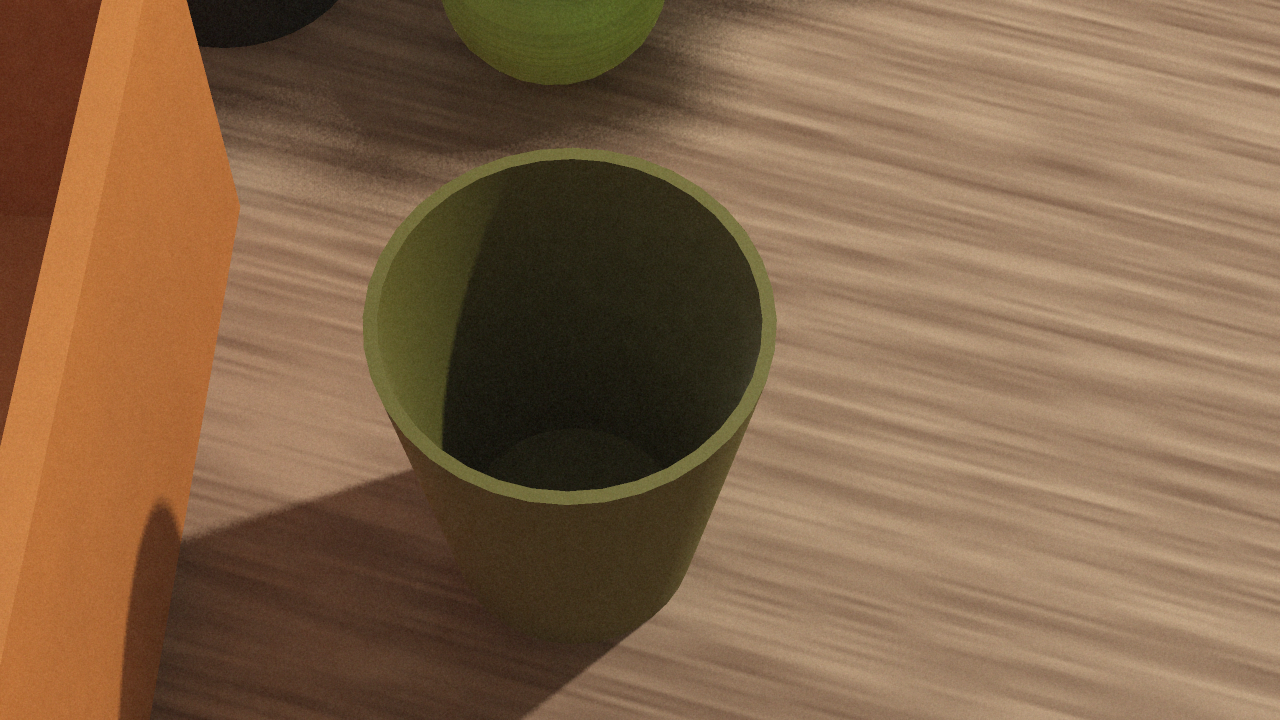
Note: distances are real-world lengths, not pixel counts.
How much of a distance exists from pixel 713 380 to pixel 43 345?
152 millimetres

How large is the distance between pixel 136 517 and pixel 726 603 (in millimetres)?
144

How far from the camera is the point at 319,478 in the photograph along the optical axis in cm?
54.4

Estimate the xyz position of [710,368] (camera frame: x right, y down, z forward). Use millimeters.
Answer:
(16, 2, 492)

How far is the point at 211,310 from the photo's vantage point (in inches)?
21.84

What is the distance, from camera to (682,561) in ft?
1.64

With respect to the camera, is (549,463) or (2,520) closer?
(2,520)

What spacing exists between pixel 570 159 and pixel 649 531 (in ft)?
0.27

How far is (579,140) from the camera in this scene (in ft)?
1.96

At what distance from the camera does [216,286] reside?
559mm

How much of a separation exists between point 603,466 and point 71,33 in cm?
16.7

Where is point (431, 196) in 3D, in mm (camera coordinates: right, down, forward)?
(-45, -35, 460)

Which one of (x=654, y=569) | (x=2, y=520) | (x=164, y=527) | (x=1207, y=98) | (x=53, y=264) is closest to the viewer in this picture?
(x=2, y=520)

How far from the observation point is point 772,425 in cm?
55.4

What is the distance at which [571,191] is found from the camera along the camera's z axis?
0.47m

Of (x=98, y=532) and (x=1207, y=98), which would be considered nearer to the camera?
(x=98, y=532)

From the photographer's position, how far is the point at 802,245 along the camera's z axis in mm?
581

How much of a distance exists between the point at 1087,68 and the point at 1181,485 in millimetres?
133

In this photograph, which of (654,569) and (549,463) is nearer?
(654,569)

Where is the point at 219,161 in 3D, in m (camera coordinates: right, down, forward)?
(-0.109, -0.051, 0.554)

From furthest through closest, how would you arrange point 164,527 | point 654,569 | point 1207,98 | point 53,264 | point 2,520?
point 1207,98 > point 164,527 > point 654,569 > point 53,264 > point 2,520

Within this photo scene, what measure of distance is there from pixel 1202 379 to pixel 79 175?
0.961 feet

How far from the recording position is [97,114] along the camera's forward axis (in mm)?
452
